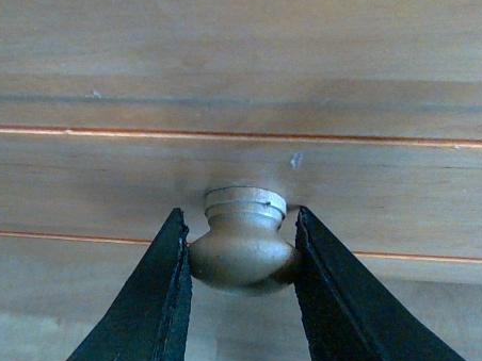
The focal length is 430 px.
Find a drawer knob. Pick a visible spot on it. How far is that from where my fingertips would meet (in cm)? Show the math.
Where the fingertips would meet: at (229, 219), depth ~ 10.0 cm
Drawer knob: at (244, 241), depth ~ 8.5 cm
Forward = object depth - fingertip depth = 8.5 - 10.0 = -1.5 cm
Right of the fingertips ~ 0.2 cm
Down from the fingertips ~ 0.1 cm
Straight-line distance = sqrt(forward**2 + right**2 + down**2) = sqrt((-1.5)**2 + 0.2**2 + 0.1**2) = 1.5 cm
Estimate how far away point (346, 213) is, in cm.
9.7
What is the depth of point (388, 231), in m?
0.105
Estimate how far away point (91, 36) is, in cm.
5.7
